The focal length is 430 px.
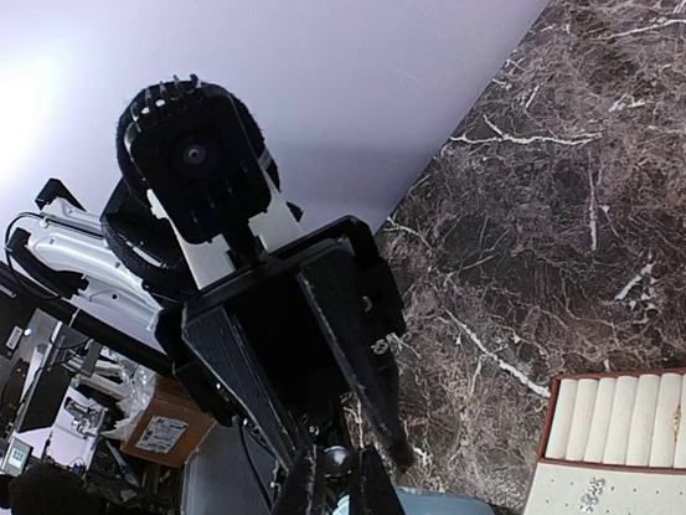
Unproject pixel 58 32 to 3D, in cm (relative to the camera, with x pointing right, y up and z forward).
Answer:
(-43.4, 34.1, 48.5)

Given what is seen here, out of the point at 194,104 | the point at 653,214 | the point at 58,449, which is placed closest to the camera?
the point at 194,104

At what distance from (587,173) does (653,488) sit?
0.289 m

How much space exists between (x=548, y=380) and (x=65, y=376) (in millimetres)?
1034

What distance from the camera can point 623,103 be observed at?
348 millimetres

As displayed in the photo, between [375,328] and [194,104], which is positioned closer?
[194,104]

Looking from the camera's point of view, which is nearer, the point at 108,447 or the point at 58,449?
the point at 58,449

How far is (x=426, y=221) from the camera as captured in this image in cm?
56.9

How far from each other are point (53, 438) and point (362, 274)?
393.4 cm

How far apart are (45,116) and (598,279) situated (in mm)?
754

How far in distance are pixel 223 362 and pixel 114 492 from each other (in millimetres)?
3649

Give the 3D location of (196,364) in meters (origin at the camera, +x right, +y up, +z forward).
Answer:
(-0.063, -0.046, 0.171)

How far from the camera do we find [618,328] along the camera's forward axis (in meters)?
0.264

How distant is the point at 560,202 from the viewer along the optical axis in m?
0.374

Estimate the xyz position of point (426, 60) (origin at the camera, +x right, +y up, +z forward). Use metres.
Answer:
(0.134, 0.314, 0.620)

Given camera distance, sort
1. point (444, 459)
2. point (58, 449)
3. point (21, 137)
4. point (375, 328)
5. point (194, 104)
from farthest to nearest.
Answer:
1. point (58, 449)
2. point (21, 137)
3. point (444, 459)
4. point (375, 328)
5. point (194, 104)

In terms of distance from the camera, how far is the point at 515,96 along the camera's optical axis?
52.7cm

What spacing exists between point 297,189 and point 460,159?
10.18 inches

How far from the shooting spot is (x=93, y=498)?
2072 millimetres

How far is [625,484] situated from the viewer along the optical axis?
0.603ft

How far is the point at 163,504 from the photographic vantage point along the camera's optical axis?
2.897 meters

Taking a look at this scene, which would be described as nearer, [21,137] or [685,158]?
[685,158]

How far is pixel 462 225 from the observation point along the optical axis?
0.496 meters
